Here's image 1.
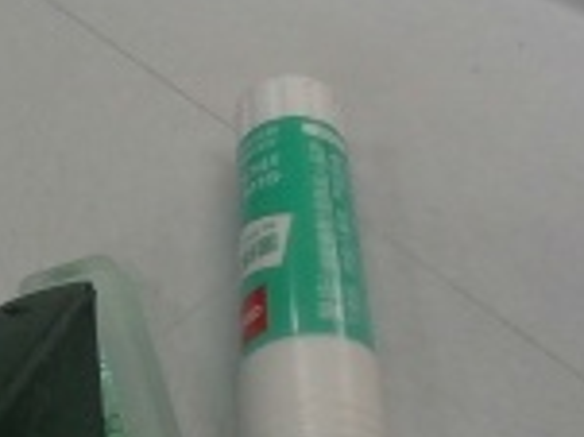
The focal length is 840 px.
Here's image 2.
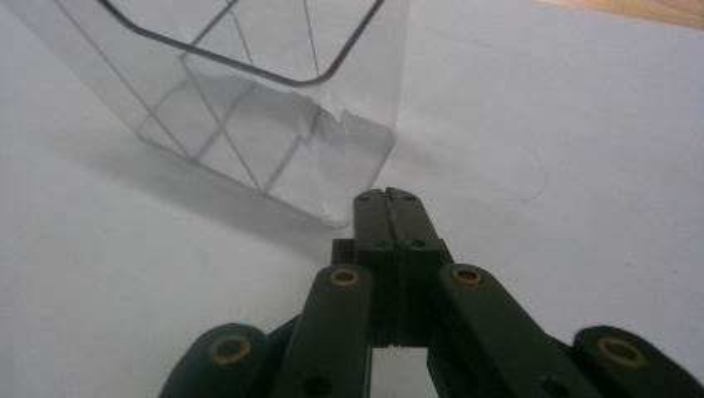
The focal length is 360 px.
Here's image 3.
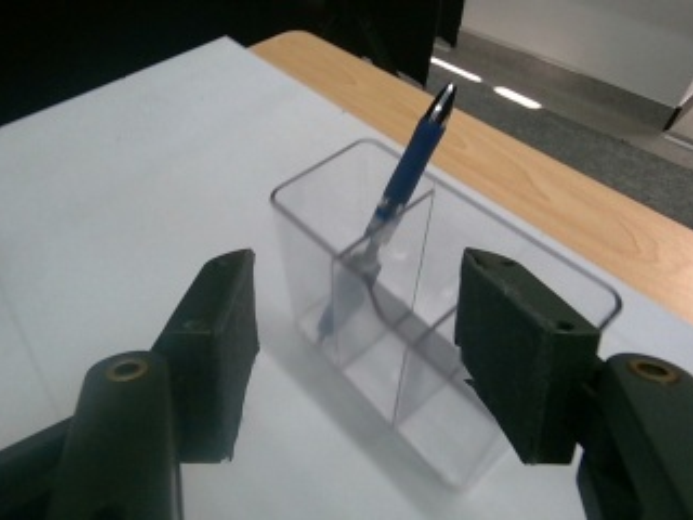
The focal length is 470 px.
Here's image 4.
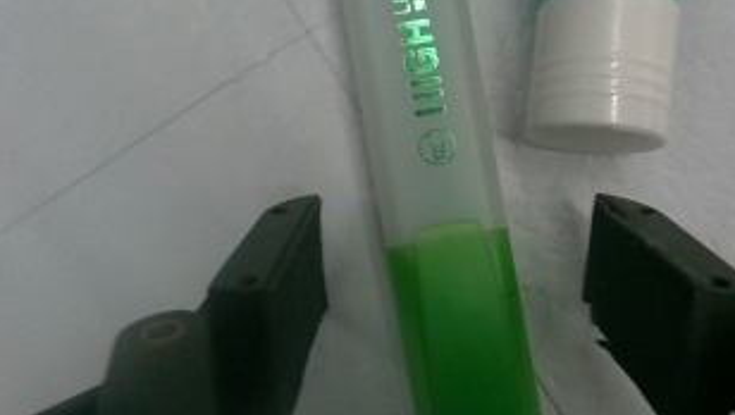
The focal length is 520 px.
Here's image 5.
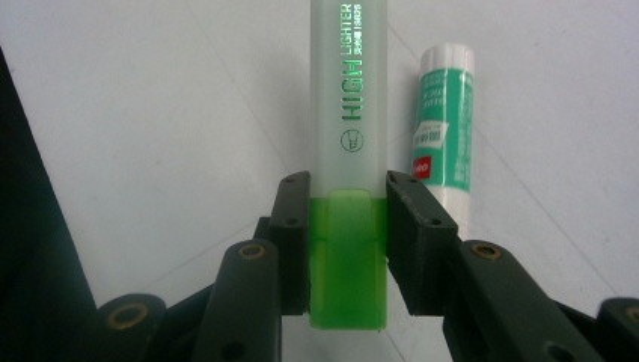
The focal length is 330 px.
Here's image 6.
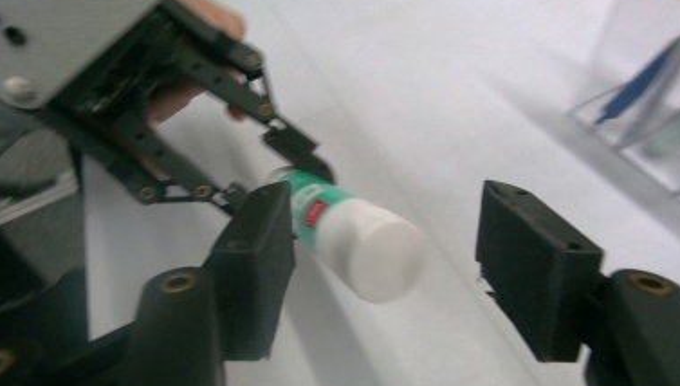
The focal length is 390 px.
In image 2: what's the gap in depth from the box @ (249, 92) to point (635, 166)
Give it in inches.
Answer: 2.8 inches
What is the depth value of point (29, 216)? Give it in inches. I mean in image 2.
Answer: 6.7 inches
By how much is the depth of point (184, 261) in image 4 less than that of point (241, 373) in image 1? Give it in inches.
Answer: 1.2 inches
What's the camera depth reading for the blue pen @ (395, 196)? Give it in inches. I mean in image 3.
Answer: 8.3 inches
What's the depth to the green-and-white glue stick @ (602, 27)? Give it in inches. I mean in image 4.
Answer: 3.4 inches
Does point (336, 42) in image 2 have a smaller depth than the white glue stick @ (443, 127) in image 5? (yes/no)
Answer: no
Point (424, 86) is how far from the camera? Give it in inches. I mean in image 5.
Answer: 6.0 inches
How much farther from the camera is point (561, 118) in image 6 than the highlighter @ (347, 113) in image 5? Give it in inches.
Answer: 7.0 inches
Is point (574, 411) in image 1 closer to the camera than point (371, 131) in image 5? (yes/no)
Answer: no
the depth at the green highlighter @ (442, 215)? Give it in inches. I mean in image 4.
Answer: 3.9 inches
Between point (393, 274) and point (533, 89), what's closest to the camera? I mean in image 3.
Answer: point (393, 274)
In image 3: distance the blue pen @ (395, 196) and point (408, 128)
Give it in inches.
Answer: 9.6 inches
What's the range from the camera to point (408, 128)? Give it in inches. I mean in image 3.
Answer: 17.0 inches
